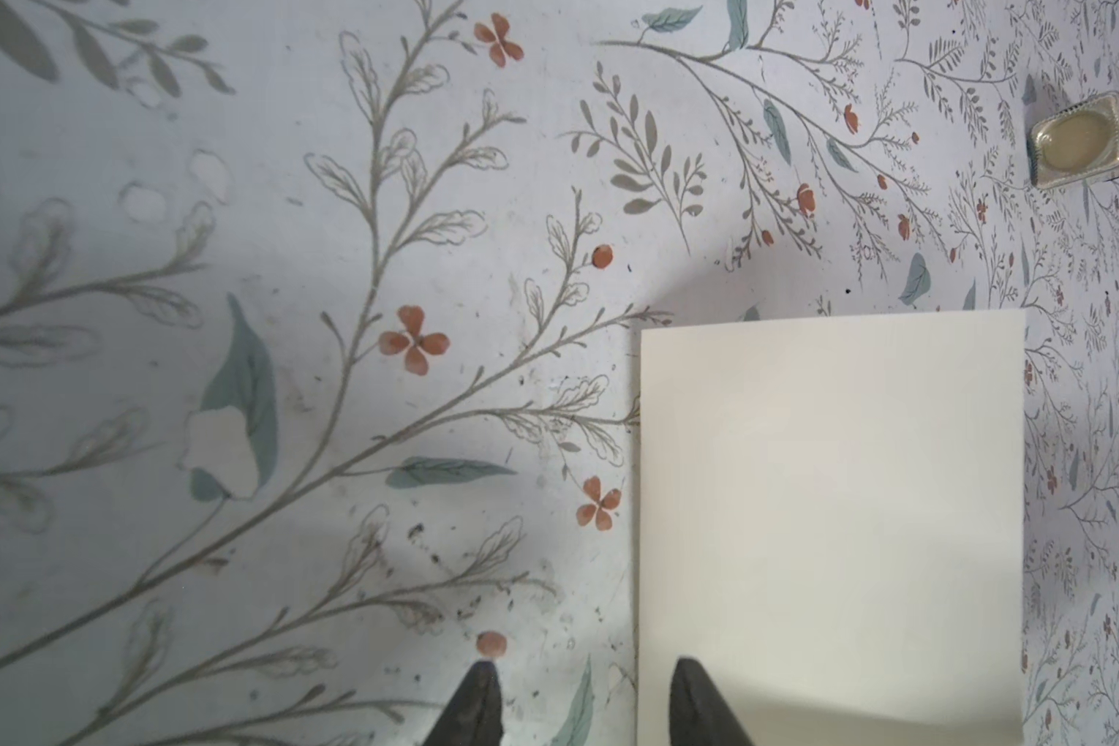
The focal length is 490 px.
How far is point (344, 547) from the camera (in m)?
0.102
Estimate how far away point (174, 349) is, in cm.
8.8
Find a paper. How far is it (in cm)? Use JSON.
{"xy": [834, 434], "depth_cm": 12.2}
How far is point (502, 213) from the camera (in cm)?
12.3
